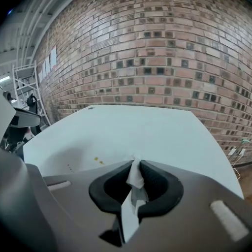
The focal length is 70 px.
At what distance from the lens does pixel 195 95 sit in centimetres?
31.5

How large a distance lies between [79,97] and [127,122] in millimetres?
693

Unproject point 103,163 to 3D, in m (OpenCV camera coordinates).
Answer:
(-0.052, 0.082, 0.156)

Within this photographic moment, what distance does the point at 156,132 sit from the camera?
226mm

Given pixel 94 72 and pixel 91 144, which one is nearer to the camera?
pixel 91 144

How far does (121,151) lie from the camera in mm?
179

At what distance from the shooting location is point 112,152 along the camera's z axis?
180 millimetres

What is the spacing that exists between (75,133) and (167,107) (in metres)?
0.526

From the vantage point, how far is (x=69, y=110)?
34.90 inches

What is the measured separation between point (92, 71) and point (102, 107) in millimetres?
317

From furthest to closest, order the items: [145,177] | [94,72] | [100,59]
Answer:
1. [94,72]
2. [100,59]
3. [145,177]

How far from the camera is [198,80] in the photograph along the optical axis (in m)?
0.265

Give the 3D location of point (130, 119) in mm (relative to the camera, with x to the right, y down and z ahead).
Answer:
(20, -27, 324)

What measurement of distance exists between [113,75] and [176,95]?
0.451 m

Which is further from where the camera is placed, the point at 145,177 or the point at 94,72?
the point at 94,72

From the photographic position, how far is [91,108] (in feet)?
1.864

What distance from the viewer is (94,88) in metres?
0.579
